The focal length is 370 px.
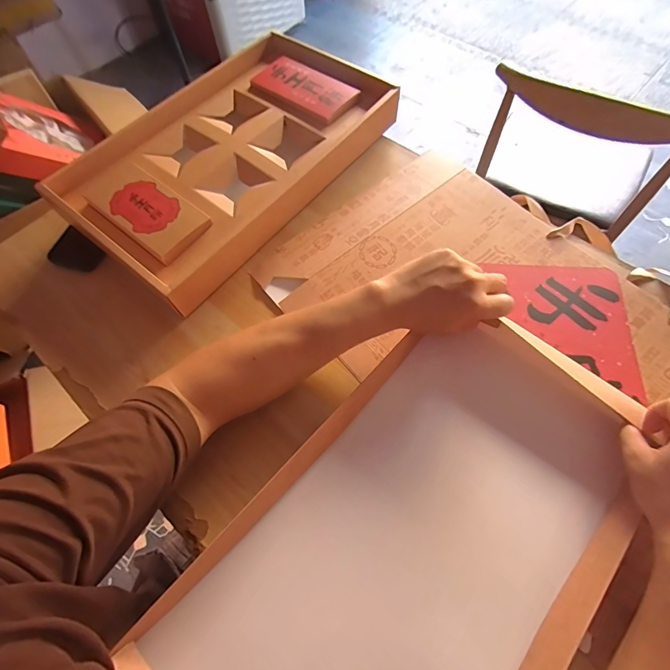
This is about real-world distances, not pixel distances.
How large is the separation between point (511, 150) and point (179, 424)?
119.0 cm

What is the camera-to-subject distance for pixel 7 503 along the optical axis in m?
0.24

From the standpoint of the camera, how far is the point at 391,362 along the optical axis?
426 millimetres

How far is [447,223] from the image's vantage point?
20.97 inches

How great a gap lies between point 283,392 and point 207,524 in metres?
0.15

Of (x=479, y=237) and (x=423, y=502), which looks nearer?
(x=423, y=502)

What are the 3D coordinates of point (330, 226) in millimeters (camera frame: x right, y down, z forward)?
(-6, -156, 540)

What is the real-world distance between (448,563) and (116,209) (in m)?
0.59

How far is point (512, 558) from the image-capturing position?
1.215 ft

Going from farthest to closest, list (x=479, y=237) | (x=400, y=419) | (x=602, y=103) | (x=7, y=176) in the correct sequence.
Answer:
1. (x=7, y=176)
2. (x=602, y=103)
3. (x=479, y=237)
4. (x=400, y=419)

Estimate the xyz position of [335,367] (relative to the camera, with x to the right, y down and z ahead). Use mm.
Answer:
(1, 38, 440)

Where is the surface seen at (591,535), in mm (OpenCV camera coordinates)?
(242, 189, 354)

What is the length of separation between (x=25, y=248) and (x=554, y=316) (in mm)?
748

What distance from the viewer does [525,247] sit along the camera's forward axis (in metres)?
0.51

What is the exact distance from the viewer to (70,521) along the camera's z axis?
255mm

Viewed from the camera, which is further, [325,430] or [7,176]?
[7,176]

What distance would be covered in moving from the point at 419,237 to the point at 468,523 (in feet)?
1.18

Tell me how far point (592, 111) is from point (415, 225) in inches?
21.61

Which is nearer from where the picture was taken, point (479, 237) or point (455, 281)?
point (455, 281)

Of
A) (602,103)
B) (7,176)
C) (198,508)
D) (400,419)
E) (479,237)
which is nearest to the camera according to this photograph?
(198,508)

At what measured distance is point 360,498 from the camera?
0.41 metres

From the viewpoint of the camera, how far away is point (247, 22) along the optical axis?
197.7 cm

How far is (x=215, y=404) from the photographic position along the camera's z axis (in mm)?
372
